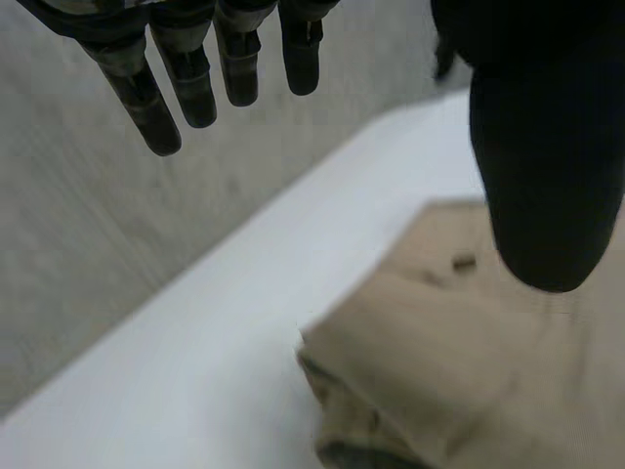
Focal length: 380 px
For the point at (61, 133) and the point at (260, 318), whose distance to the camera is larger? The point at (61, 133).
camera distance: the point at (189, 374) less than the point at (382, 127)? Yes.
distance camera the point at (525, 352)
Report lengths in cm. 24.2 centimetres.
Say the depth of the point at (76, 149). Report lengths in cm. 55.1 centimetres.
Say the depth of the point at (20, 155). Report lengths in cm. 51.2 centimetres.
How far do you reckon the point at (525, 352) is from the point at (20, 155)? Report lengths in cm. 62.1 centimetres.
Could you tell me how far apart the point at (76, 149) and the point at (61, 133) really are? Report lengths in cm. 2.7 centimetres.
